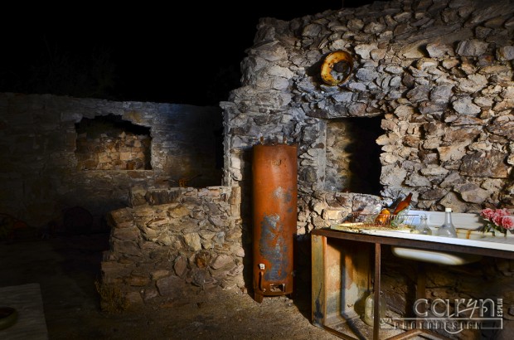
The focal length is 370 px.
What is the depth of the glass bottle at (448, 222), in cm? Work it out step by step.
Opposite edges: (446, 207), (446, 236)
Physical size ≈ 27.4 cm
Apparent size = 236 - 207 = 29 px
Distance = focal length × physical size / apparent size = 370 × 27.4 / 29 = 349.6 cm
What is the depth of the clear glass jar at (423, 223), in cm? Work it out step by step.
Opposite edges: (423, 214), (423, 234)
Physical size ≈ 19.2 cm
Apparent size = 234 - 214 = 20 px
Distance = focal length × physical size / apparent size = 370 × 19.2 / 20 = 355.2 cm
